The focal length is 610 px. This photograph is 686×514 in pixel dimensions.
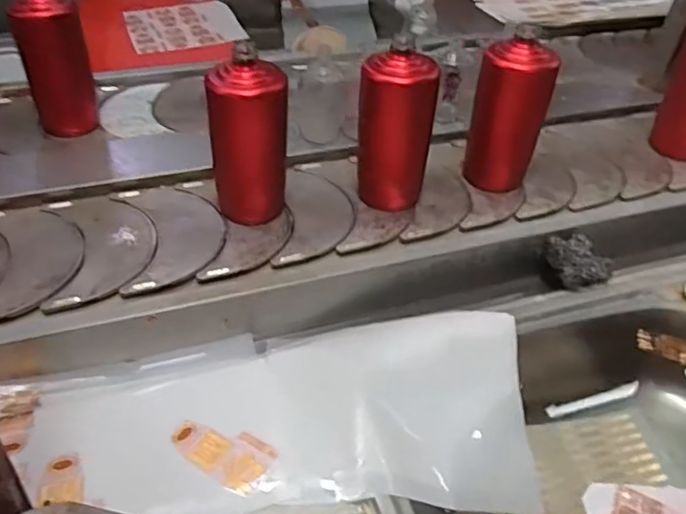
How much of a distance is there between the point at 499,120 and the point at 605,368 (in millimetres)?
305

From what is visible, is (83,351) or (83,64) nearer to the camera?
(83,351)

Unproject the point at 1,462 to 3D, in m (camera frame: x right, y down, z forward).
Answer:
(-0.175, 0.105, 0.308)

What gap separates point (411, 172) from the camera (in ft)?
2.334

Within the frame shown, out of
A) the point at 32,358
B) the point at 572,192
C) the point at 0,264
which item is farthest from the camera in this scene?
the point at 572,192

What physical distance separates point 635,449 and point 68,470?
1.813 ft

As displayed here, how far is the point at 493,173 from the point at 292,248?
0.883 ft

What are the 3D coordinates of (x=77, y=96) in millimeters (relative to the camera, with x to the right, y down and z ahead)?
(-348, -210, 784)

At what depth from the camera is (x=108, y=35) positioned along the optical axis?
3.917 ft

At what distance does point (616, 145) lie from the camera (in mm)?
872

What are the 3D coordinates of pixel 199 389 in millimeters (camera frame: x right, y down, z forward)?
(-131, 120, 555)

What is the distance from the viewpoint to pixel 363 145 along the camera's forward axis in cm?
68.5

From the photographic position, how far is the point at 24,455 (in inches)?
19.41

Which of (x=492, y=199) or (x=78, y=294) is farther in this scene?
(x=492, y=199)

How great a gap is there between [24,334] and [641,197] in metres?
0.720

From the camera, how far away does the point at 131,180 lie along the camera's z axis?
730 millimetres

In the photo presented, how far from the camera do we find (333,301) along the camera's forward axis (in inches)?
25.06

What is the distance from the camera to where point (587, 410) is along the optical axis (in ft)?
2.264

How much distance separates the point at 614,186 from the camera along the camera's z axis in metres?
0.794

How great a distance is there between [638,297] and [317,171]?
39.9 cm

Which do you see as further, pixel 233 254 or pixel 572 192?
pixel 572 192

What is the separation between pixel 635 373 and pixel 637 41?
74.5 centimetres

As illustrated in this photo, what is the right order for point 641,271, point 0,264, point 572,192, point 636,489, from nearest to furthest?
point 636,489 → point 0,264 → point 641,271 → point 572,192
